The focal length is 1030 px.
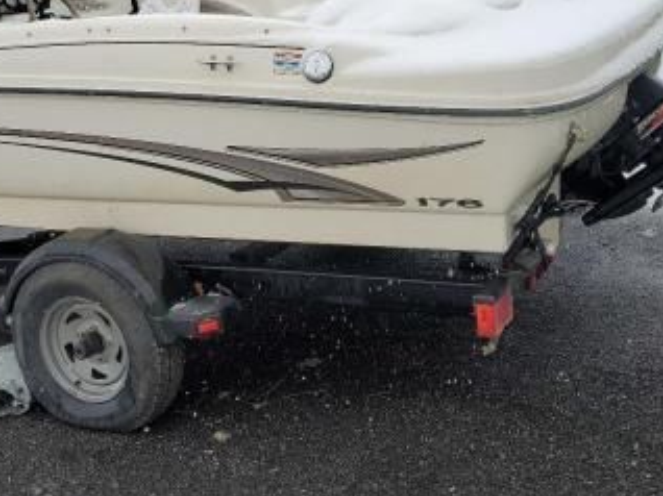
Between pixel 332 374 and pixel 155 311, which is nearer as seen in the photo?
pixel 155 311

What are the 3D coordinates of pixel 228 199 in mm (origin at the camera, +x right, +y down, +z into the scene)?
(-318, -151, 3149)

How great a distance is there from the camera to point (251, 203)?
10.3 ft

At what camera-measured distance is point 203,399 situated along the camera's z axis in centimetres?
367

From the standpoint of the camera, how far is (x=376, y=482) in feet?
10.1

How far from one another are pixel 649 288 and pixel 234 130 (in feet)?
7.63

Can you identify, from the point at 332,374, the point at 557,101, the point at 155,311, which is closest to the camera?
the point at 557,101

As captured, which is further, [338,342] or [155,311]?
[338,342]

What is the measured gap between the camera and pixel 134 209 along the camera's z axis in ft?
11.0

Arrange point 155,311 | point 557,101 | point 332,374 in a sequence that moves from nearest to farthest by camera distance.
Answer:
point 557,101 < point 155,311 < point 332,374

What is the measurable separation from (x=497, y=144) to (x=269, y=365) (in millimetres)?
1545

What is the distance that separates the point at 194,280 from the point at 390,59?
3.56 feet

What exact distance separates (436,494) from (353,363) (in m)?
0.97

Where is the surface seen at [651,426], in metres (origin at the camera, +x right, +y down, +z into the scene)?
(1.00, 0.55, 3.34)

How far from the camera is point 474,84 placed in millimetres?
2699

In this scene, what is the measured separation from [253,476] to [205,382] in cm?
72

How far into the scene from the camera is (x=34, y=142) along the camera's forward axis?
10.9 ft

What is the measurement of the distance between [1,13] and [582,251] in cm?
305

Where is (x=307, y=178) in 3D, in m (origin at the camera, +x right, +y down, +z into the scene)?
(-0.07, -0.20, 3.00)

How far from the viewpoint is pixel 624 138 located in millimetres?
3493

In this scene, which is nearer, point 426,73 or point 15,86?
point 426,73

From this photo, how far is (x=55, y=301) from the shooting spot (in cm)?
335

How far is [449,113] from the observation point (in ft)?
8.93
